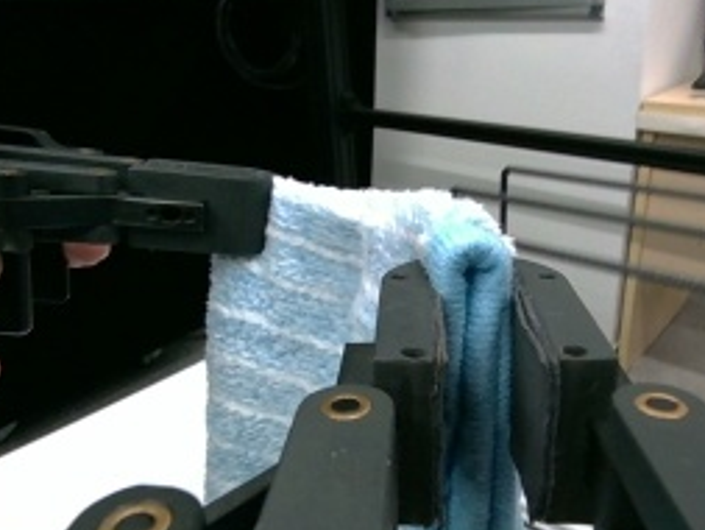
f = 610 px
[INFO] sensor-to-surface at column 525, row 87 distance: 149 centimetres.
[INFO] the surface at column 463, row 6 camera range: 153 centimetres.
[INFO] further back: the surface at column 352, row 316 or the surface at column 533, row 230: The surface at column 533, row 230.
[INFO] farther from viewpoint the surface at column 57, row 179 vs the surface at column 525, row 163: The surface at column 525, row 163.
[INFO] estimated depth of the surface at column 477, row 51: 155 centimetres.
[INFO] direct distance the surface at column 525, row 87–the surface at column 352, row 316: 146 centimetres.
